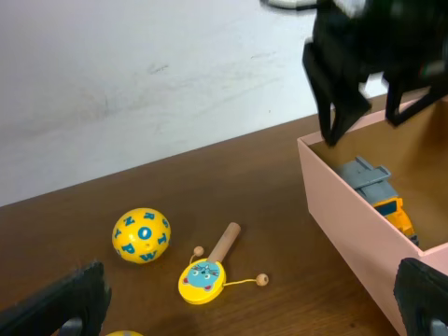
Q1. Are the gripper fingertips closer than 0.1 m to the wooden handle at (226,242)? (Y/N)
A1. N

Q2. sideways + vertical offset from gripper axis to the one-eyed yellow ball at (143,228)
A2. Go 0.122 m left and 0.132 m down.

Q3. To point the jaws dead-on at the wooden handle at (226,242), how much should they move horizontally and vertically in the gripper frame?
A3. It's 0.032 m left and 0.155 m down in the gripper's frame.

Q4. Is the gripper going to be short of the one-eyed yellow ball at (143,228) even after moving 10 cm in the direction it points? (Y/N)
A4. Y

